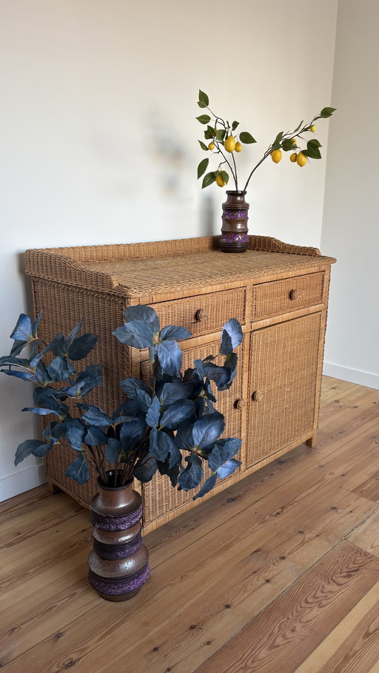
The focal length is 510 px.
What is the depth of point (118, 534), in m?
1.323
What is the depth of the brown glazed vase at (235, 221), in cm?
204.3
